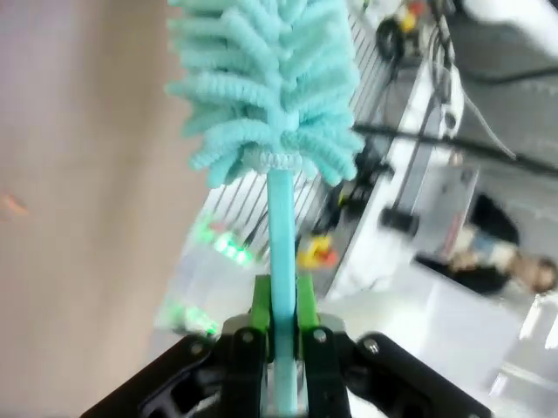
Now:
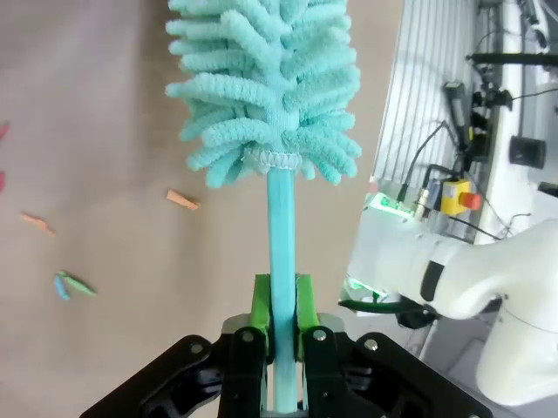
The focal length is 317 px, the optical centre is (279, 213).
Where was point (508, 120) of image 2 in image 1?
[384, 191]
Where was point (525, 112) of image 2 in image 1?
[407, 185]
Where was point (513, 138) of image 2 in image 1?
[386, 207]
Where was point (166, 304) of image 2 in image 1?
out of view
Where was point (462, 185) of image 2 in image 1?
[320, 242]
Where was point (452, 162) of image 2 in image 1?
[317, 219]
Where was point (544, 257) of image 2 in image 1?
[361, 324]
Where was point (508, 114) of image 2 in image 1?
[386, 186]
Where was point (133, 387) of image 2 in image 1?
on the gripper
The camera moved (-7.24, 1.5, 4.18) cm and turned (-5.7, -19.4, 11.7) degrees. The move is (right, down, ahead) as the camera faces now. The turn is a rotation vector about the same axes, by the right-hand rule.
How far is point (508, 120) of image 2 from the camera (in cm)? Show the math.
Same point in image 1: (384, 191)
Lens distortion: too large to triangulate
Depth by eye ≈ 65.4 cm
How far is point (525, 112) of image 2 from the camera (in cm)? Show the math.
Same point in image 1: (407, 185)
Lens distortion: too large to triangulate
Depth by eye ≈ 70.5 cm
